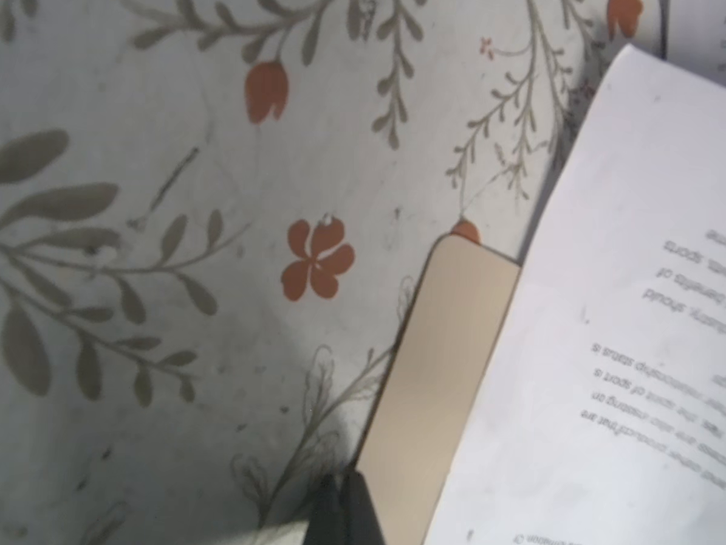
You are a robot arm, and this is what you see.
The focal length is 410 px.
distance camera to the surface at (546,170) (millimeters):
109
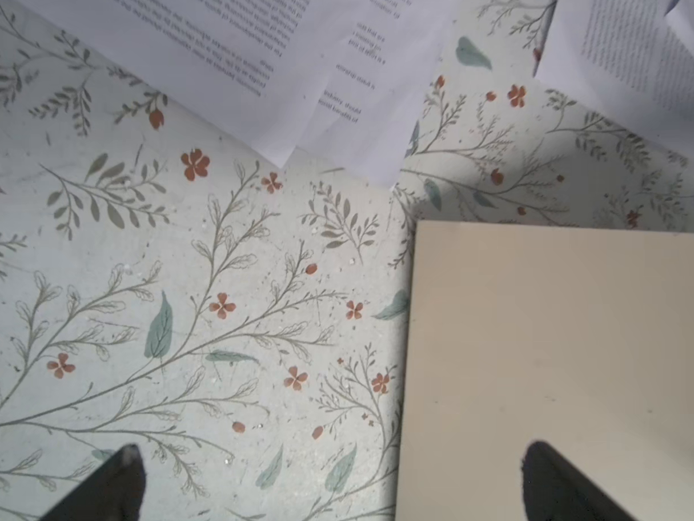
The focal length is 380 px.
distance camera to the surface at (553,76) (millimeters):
297
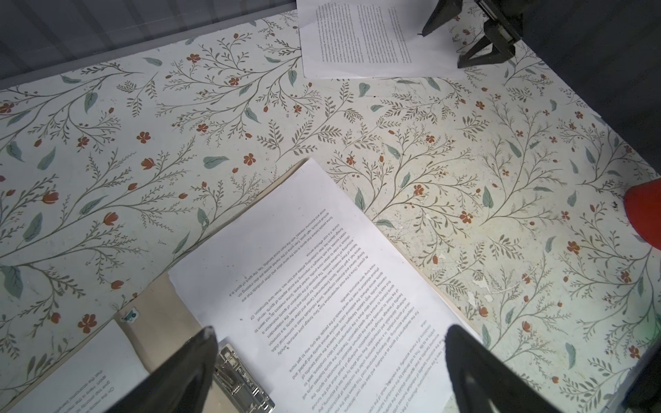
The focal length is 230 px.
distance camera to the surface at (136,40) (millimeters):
386
